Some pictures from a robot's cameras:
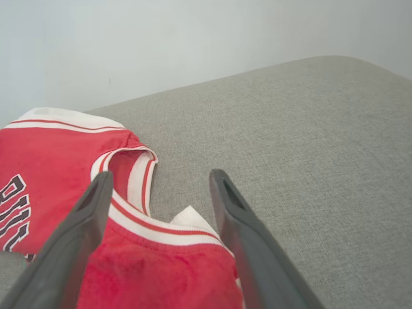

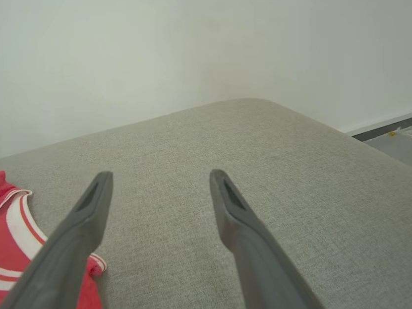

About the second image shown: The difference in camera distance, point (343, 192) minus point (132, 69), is -12.1 inches.
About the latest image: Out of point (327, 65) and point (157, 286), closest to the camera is point (157, 286).
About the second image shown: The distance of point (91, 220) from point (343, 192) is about 9.1 inches.
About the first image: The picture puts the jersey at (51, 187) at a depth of 8.3 inches.
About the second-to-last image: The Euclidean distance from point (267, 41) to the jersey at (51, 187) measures 22.3 inches.
